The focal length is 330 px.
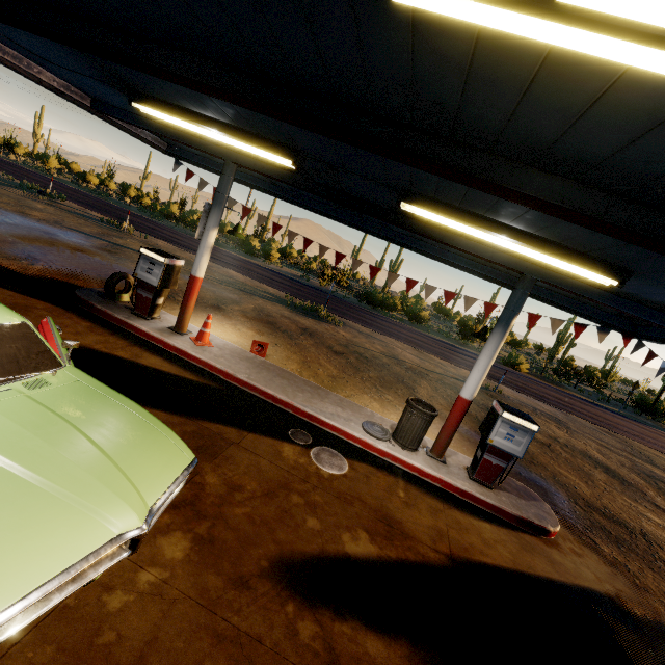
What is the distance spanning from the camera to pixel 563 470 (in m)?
9.13

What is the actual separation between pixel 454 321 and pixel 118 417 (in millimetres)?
48398

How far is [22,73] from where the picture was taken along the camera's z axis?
6.10m

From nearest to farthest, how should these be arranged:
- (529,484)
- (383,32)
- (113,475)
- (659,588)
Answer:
(383,32) → (113,475) → (659,588) → (529,484)

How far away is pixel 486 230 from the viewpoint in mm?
4445

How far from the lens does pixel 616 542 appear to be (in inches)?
264

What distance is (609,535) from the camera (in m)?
6.87

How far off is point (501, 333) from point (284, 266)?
101 ft

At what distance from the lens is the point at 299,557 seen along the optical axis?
362cm

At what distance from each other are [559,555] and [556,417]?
10389 millimetres

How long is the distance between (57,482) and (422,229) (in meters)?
6.05

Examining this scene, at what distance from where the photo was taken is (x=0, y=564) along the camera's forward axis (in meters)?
1.82

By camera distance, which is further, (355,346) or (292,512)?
(355,346)

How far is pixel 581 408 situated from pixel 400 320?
12860 millimetres

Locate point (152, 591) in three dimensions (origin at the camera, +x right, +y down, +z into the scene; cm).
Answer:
(-151, 217, 278)

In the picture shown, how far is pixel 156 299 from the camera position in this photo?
25.0ft

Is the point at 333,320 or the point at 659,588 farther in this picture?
the point at 333,320

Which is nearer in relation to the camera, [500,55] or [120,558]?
[500,55]

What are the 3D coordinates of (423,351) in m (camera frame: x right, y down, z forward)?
(4.60, 0.97, 16.81)

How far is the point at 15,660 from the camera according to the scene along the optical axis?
6.98 feet

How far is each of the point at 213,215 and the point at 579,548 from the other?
31.3 ft

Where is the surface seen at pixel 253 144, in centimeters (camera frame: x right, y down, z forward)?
(-121, -285, 506)

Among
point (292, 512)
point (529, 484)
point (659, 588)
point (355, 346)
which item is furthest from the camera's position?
point (355, 346)
